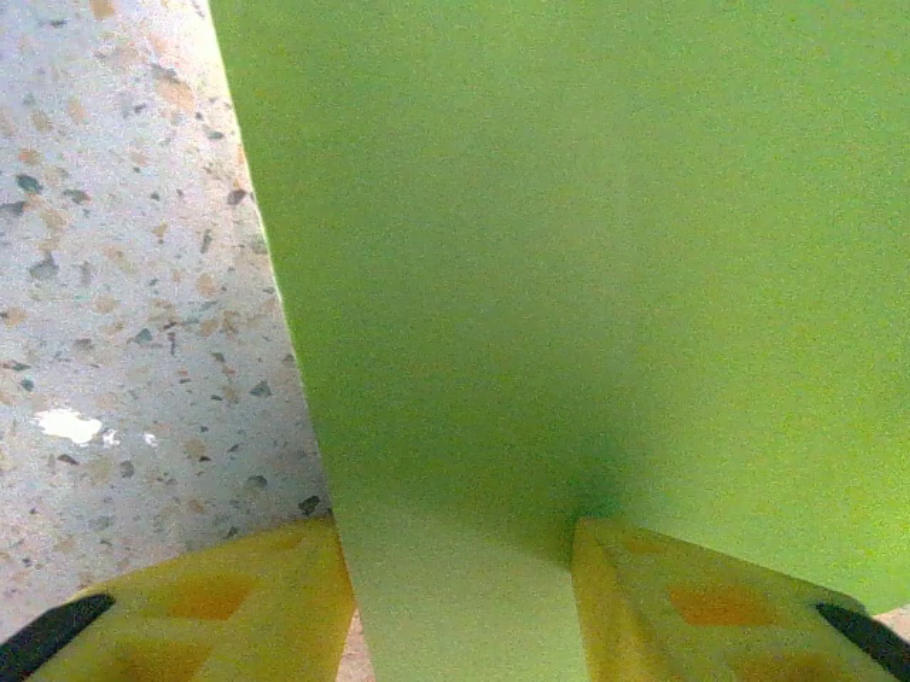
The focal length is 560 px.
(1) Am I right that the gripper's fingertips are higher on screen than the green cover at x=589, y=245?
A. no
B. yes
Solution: A. no
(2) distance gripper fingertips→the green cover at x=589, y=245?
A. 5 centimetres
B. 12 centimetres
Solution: A. 5 centimetres
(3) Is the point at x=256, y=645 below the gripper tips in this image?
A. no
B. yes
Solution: B. yes
